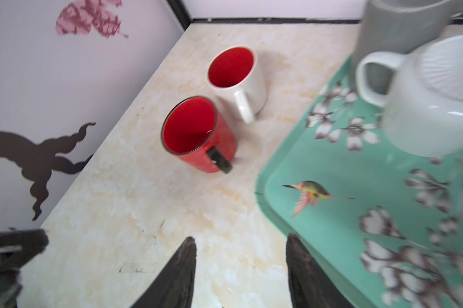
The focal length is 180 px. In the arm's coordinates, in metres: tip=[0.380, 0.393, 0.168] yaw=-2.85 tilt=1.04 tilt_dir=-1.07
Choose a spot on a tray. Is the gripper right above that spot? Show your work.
Tray: at (350, 171)
Where the gripper would land: (282, 254)
Error right in the image: about 0.097 m
Error up in the image: about 0.086 m
Image right, in the arm's axes = (cos(yaw), sin(yaw)) = (cos(-2.85), sin(-2.85)) = (-0.958, -0.287)
Image up, in the arm's axes = (-sin(yaw), cos(yaw)) = (0.287, -0.958)
Move = error right * image right + error up * image up = 0.097 * (-0.958, -0.287) + 0.086 * (0.287, -0.958) = (-0.068, -0.110) m
Goal = tip + move = (0.380, 0.393) + (-0.068, -0.110) = (0.312, 0.283) m
Length of the move = sqrt((-0.068)^2 + (-0.110)^2) = 0.129 m
Lined up (within 0.02 m)? 0.129 >= 0.02, so no
